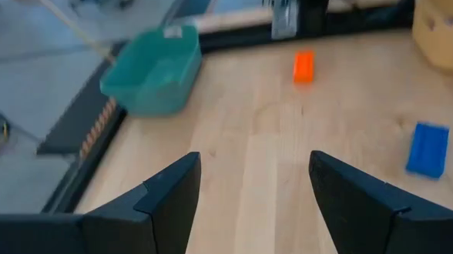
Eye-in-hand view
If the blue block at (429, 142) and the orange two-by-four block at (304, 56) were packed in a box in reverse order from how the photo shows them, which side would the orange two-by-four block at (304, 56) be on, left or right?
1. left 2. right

2

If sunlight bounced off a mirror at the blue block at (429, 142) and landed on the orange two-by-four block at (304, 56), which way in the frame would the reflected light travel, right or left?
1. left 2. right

1

